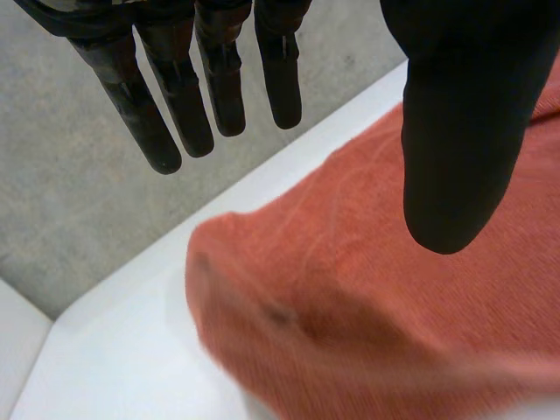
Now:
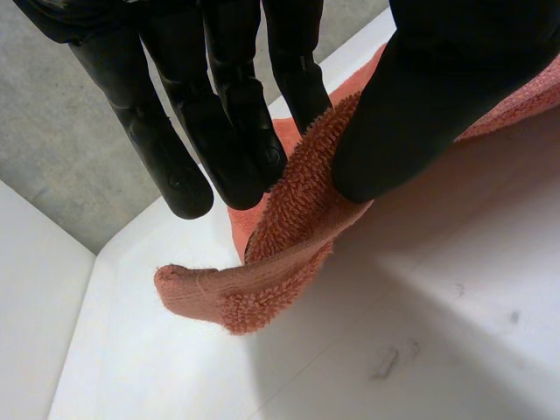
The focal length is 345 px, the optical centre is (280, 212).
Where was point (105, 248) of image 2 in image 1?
[64, 313]
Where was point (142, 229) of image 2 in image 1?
[101, 301]
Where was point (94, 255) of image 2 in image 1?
[52, 321]
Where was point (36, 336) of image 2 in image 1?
out of view
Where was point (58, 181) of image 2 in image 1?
[22, 247]
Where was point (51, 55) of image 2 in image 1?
[29, 130]
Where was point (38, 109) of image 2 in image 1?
[9, 179]
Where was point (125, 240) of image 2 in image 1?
[83, 310]
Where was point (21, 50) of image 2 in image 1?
[0, 124]
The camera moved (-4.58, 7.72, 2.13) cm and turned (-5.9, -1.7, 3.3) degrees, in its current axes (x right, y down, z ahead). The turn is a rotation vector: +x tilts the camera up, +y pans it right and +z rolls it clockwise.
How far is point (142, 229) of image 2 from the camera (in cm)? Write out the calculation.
Same point in image 1: (101, 301)
Lens distortion: small
With the camera's turn undone = (101, 301) rotated by (5.9, 1.7, -3.3) degrees = (122, 272)
Parallax in y = 272 - 229 = 43 px
Pixels from centre = 272 - 212 = 60 px
Depth = (focal length · move down - pixels from centre · move ahead) / parallax = (345 · 7.72 - 60 · 2.13) / 43 = (2663.4 - 127.8) / 43 = 2535.6 / 43 = 59.0 cm
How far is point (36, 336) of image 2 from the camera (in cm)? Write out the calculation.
Same point in image 1: out of view, so can't triangulate
Depth ≈ 39.5 cm
